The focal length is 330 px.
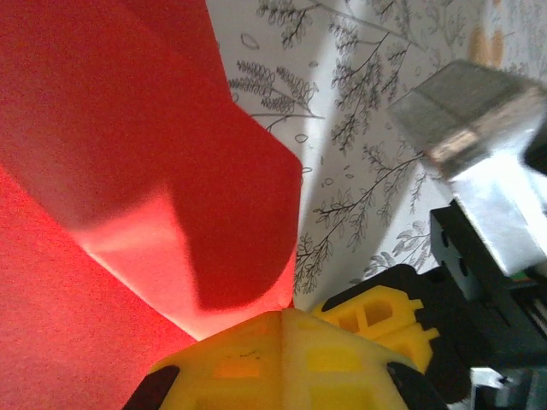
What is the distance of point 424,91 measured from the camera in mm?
84

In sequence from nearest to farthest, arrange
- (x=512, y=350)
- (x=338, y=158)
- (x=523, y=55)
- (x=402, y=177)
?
(x=512, y=350)
(x=338, y=158)
(x=402, y=177)
(x=523, y=55)

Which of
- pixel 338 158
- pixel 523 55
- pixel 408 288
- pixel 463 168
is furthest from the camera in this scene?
pixel 523 55

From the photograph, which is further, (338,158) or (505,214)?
(338,158)

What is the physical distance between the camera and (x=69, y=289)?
7.7cm

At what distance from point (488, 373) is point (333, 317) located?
5.1cm

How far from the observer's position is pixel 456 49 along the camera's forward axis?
0.202 metres

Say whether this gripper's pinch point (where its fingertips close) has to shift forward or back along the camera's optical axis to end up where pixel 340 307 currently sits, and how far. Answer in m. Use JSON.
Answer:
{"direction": "forward", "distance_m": 0.032}

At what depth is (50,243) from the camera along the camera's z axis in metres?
0.073

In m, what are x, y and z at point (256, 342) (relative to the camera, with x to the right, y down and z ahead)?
(-0.004, 0.030, 0.073)

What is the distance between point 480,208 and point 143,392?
0.239ft

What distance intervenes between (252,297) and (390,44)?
0.438ft

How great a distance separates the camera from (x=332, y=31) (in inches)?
4.96

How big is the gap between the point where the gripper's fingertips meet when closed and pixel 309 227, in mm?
47

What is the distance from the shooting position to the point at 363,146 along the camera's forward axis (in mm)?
149

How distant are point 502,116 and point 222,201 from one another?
0.185ft

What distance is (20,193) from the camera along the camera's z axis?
0.066 metres

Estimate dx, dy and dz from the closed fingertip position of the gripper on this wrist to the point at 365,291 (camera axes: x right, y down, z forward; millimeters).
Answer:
(31, -2, 30)

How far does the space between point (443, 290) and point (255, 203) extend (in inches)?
2.95

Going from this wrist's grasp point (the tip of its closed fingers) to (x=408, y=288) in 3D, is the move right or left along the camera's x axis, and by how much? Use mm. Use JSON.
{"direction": "right", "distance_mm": 44}

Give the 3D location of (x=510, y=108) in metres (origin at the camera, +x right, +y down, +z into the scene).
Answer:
(0.043, -0.018, 0.060)

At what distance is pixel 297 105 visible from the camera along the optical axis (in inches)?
4.68

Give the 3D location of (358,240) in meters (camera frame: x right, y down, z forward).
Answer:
(0.039, 0.016, 0.156)

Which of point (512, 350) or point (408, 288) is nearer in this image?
point (512, 350)

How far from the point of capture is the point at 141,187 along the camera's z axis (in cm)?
6.3

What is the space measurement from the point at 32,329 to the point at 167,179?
0.155 feet
